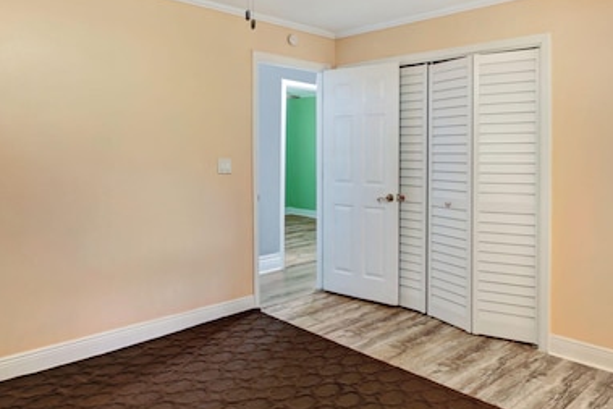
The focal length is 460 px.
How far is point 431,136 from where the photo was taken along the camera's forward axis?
3619mm

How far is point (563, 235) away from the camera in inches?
116

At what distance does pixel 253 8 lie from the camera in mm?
3565

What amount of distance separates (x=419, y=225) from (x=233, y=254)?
1529 mm

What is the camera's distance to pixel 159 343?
3.33m

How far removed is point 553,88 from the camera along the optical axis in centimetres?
287

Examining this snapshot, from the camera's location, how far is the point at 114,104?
3.10 metres

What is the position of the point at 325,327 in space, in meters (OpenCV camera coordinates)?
(0.16, 0.91, 3.58)

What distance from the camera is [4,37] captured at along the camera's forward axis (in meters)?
2.66

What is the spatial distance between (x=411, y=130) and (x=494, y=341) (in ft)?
5.62

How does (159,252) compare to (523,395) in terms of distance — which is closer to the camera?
(523,395)

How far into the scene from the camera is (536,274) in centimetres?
309

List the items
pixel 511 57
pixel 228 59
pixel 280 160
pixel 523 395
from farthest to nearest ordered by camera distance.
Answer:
1. pixel 280 160
2. pixel 228 59
3. pixel 511 57
4. pixel 523 395

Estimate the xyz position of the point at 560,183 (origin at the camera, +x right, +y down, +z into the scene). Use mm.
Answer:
(1674, -144, 2926)

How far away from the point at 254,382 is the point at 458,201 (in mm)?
1894

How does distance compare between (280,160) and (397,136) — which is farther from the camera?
(280,160)

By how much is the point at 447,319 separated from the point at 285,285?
168 cm

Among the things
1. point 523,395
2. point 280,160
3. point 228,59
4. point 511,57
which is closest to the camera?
point 523,395

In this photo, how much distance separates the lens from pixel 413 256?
12.6 feet

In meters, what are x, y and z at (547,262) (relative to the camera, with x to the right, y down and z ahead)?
(1.61, 0.38, 3.02)

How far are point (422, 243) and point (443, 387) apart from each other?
1.32 m

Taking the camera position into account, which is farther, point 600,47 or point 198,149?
point 198,149

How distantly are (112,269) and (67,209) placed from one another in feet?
1.63
